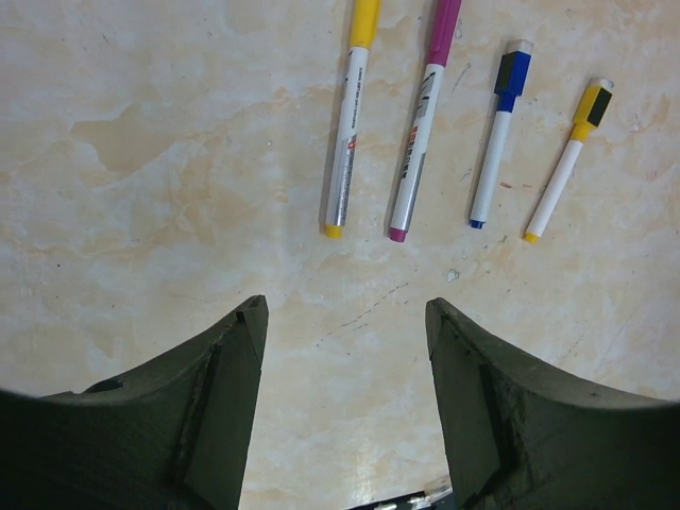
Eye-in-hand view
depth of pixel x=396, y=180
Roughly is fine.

24 cm

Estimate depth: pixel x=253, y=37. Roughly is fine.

20 cm

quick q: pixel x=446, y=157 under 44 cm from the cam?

yes

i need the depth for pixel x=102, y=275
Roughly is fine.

20 cm

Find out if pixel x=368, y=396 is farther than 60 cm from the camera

no

